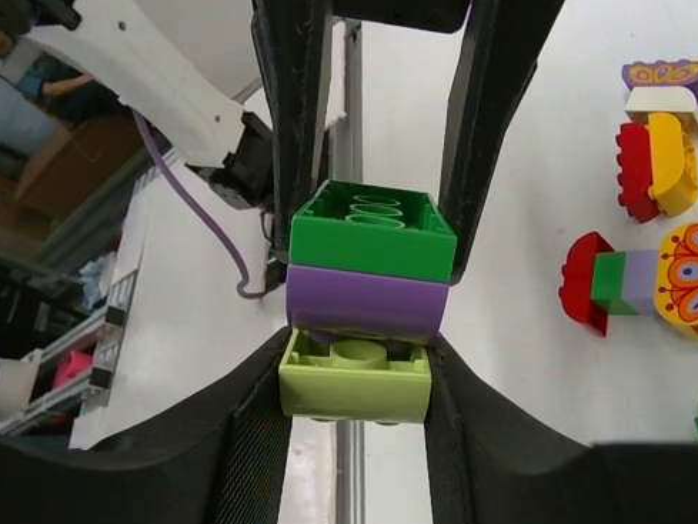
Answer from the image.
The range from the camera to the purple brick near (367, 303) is 4.4 in.
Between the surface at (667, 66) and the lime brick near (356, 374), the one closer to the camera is the lime brick near (356, 374).
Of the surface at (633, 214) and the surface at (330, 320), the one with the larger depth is the surface at (633, 214).
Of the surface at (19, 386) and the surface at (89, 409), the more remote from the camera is the surface at (19, 386).
